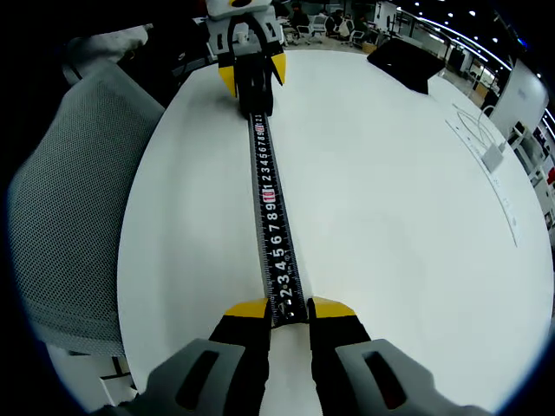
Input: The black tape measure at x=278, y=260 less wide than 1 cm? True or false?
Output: false
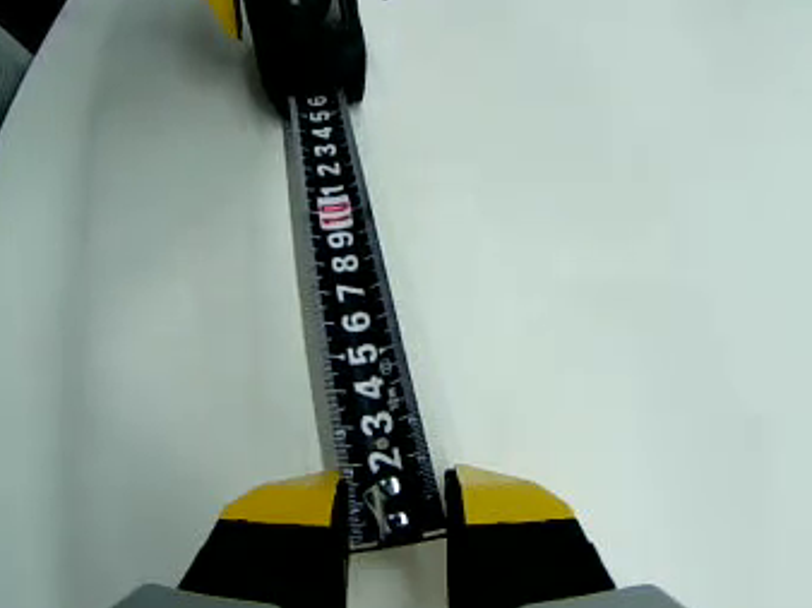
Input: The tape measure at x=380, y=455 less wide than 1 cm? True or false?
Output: false
